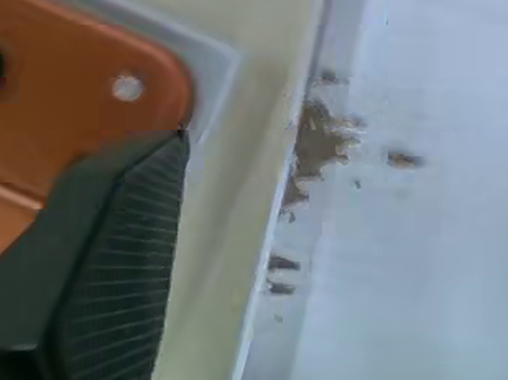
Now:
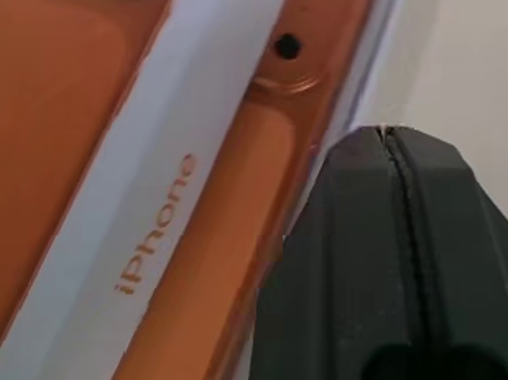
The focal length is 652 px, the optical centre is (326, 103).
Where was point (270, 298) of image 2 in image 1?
on the gripper
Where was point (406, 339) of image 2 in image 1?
on the gripper
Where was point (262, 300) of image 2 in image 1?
on the gripper
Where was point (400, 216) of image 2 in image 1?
on the gripper
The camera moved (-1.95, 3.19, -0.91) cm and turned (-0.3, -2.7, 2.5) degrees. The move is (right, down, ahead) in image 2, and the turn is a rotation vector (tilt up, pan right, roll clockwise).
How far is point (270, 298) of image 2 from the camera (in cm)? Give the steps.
Same point in image 1: it moves with the camera, so can't triangulate
Depth ≈ 6.3 cm
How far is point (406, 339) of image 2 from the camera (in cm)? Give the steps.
Same point in image 1: it moves with the camera, so can't triangulate
Depth ≈ 5.7 cm
